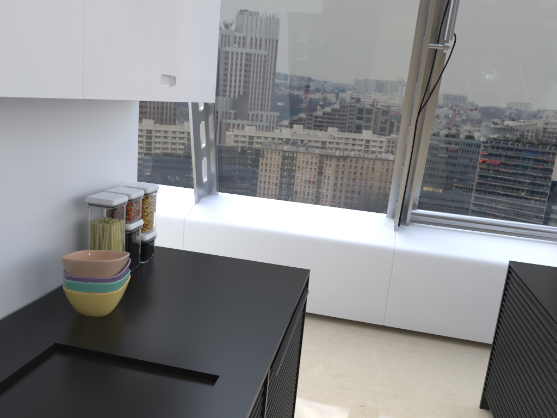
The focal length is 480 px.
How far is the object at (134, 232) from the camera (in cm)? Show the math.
Opposite edges: (132, 182), (132, 271)
Actual size ~ 34.5 cm
Apparent size = 271 - 182 = 89 px
Distance = focal length * actual size / apparent size = 480 * 34.5 / 89 = 186.1 cm
